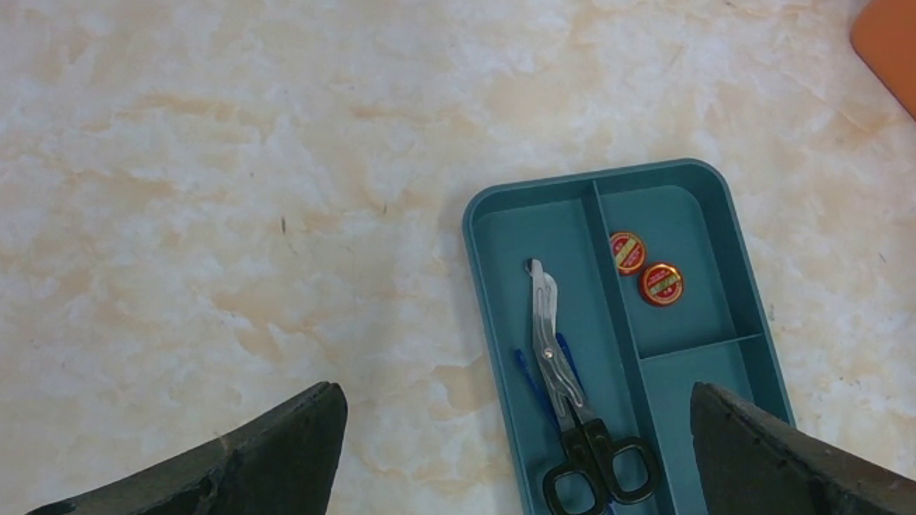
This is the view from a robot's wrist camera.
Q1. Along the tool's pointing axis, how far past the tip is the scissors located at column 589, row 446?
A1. 7.5cm

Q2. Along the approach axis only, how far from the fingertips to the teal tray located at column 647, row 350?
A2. 13.2cm

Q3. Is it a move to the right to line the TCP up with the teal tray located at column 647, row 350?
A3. yes

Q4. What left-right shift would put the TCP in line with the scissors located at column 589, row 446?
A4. 3.9cm right

